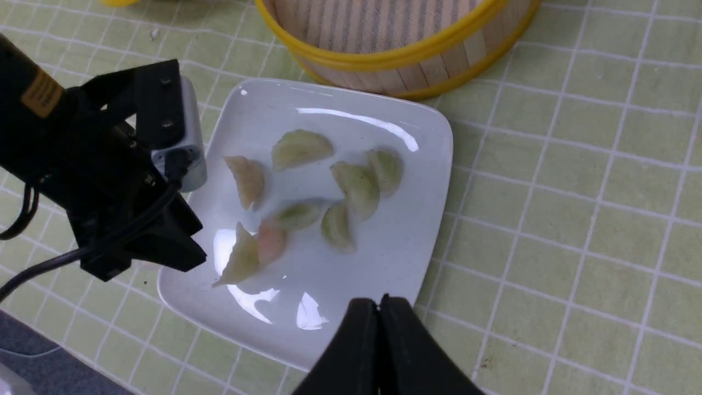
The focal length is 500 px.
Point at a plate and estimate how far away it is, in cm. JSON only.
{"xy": [276, 313], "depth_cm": 42.7}
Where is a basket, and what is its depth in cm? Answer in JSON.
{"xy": [347, 41], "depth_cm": 45.3}
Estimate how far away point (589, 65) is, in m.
0.402
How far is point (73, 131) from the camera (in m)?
0.273
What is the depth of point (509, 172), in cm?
40.0
